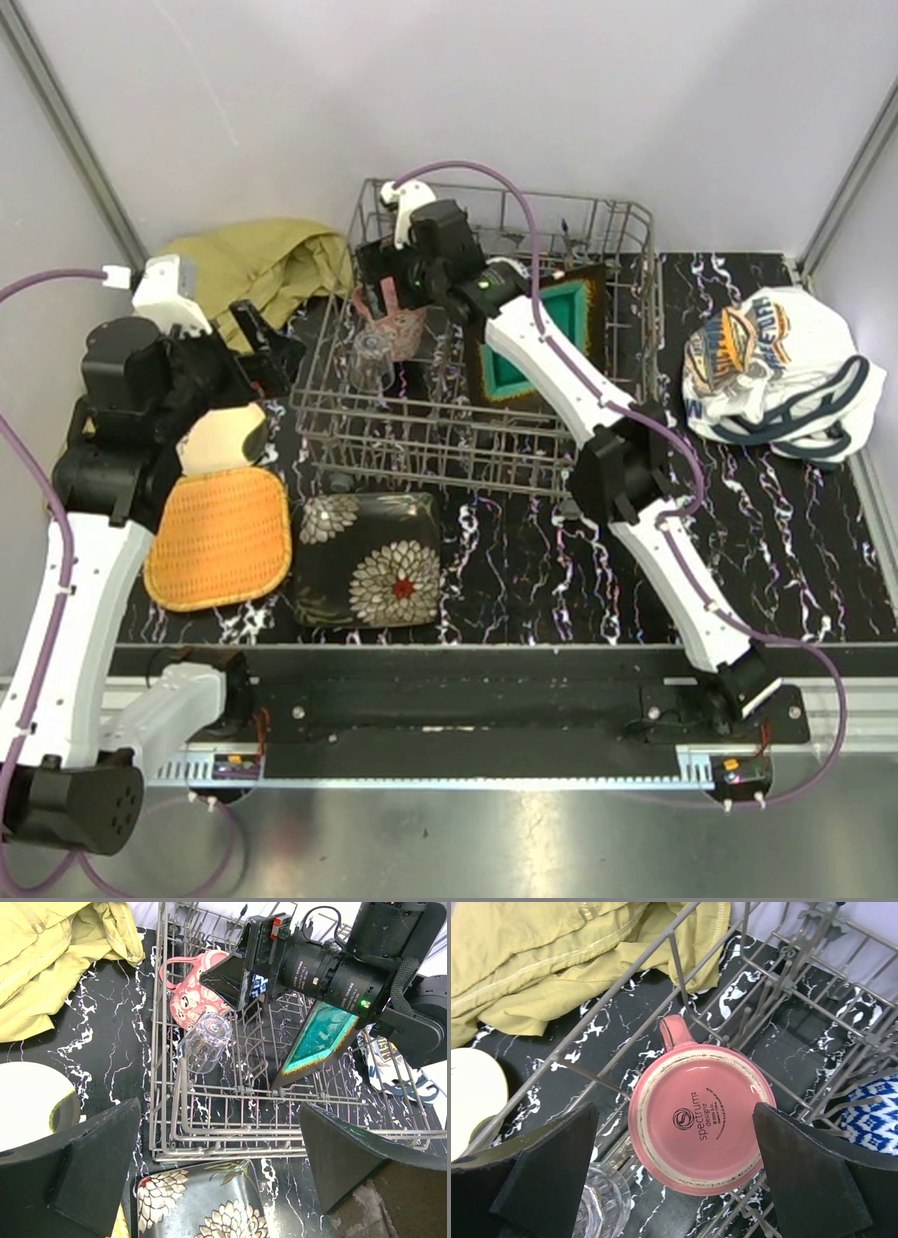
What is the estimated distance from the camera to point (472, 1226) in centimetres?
6.2

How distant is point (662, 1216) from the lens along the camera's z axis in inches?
11.47

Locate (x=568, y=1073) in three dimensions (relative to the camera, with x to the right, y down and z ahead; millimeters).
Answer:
(-138, 0, 345)

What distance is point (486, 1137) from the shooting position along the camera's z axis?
0.539 ft

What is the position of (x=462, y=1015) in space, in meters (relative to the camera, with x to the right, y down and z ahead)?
(-0.289, -0.077, 0.365)

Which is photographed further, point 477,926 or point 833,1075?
point 477,926

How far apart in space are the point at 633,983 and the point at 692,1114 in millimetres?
257

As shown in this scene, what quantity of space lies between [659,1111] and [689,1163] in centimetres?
3.4

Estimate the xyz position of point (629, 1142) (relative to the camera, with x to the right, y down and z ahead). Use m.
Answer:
(-0.055, 0.079, 0.313)

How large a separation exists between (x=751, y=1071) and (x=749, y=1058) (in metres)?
0.17

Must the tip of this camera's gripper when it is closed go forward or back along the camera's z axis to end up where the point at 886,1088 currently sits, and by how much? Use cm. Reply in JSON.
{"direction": "forward", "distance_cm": 6.9}

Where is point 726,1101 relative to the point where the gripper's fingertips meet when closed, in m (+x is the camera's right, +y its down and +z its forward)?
(0.030, -0.003, 0.008)

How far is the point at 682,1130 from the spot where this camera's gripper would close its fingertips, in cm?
1.6

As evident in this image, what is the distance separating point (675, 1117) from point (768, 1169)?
57 millimetres

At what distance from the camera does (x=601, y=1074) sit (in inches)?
9.16

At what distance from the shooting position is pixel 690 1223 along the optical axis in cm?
28.6

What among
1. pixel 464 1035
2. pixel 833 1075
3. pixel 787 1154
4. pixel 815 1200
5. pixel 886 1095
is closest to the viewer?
pixel 815 1200

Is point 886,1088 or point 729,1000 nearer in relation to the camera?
point 886,1088

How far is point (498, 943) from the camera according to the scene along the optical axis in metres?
0.34

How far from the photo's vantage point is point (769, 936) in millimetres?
309

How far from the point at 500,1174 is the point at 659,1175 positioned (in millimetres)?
95

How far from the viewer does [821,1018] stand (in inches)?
12.40

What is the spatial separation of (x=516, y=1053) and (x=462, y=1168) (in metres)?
0.35

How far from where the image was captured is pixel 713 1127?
15.6 cm

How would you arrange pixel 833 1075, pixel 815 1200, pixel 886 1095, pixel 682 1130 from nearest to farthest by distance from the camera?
pixel 815 1200 < pixel 682 1130 < pixel 886 1095 < pixel 833 1075

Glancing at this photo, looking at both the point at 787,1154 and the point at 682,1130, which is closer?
the point at 787,1154

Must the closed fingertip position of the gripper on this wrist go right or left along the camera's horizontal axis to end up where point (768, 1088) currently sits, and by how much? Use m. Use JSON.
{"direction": "right", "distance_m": 0.055}
